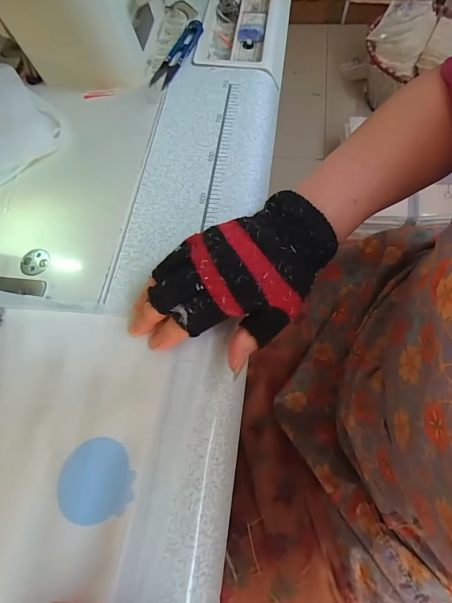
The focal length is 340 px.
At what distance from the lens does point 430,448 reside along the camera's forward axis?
0.22 meters

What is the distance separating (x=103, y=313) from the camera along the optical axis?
0.953ft

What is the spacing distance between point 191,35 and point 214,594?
529mm

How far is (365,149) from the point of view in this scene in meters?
0.27

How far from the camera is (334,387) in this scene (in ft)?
1.46

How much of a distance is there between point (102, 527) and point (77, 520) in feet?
0.06

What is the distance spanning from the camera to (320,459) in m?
0.39

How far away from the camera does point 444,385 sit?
202 millimetres

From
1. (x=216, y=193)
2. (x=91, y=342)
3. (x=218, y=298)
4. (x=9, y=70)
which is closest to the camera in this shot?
(x=218, y=298)

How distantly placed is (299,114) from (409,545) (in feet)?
4.59

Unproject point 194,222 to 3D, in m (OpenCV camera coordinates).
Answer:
(-0.026, -0.075, 0.311)

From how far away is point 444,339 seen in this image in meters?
0.20

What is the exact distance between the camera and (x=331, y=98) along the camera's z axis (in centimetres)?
134.0

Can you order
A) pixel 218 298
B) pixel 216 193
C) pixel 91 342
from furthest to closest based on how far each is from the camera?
pixel 216 193, pixel 91 342, pixel 218 298

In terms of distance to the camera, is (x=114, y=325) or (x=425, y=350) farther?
(x=114, y=325)

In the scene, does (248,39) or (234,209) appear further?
(248,39)

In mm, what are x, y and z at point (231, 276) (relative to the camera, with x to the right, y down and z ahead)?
(6, -19, 232)

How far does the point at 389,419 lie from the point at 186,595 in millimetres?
195

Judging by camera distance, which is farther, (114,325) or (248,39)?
(248,39)

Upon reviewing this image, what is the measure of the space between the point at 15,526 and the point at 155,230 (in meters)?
0.23

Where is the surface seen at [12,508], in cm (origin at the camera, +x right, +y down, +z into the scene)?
(-13.9, 13.6, 25.5)

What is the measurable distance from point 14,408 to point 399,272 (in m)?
0.39

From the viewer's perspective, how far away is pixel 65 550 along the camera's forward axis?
9.44 inches
